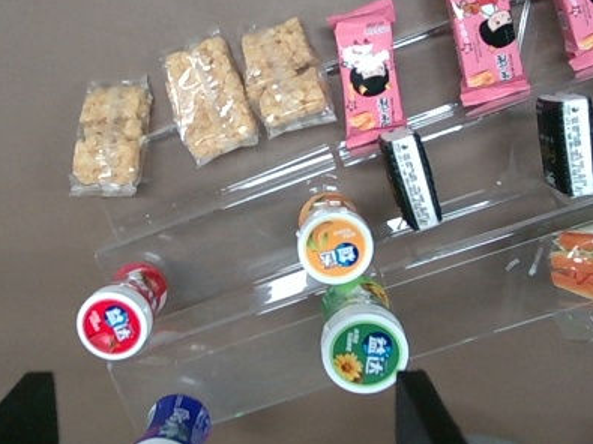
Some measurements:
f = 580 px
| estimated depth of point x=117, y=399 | 64.0 cm. |
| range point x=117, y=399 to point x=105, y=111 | 31.7 cm. |
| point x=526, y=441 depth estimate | 64.4 cm. |
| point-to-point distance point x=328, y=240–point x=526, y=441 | 38.4 cm. |
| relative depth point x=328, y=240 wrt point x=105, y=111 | -11.8 cm. |
